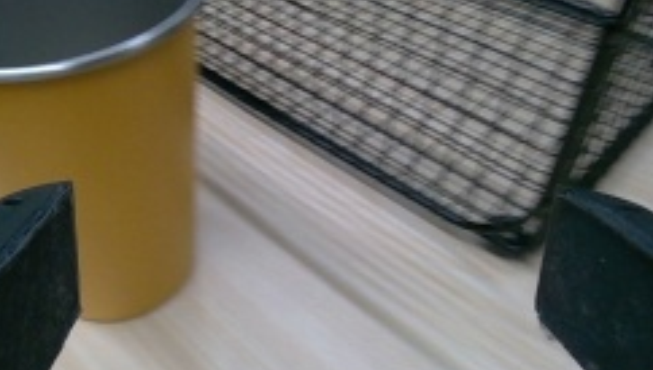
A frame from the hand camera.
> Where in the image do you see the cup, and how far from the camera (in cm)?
(x=63, y=98), 12.7 cm
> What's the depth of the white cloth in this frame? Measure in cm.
no white cloth in this image
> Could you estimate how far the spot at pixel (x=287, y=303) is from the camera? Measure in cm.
21.5 cm
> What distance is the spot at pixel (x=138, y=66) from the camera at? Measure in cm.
13.4 cm
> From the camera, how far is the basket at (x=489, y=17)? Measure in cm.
37.4 cm
